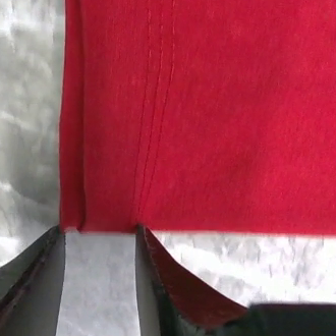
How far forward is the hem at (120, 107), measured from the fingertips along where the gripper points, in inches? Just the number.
0.7

